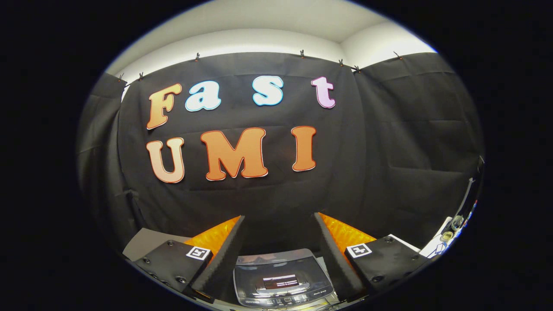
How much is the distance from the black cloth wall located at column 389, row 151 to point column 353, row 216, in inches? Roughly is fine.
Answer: 30 in
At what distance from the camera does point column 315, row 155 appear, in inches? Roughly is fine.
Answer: 36 in
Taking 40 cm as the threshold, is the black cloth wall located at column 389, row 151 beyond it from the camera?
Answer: yes
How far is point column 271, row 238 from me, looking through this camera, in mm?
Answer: 869 mm
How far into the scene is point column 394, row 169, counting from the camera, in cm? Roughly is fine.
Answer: 88 cm
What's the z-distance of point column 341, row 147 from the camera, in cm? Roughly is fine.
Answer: 98 cm
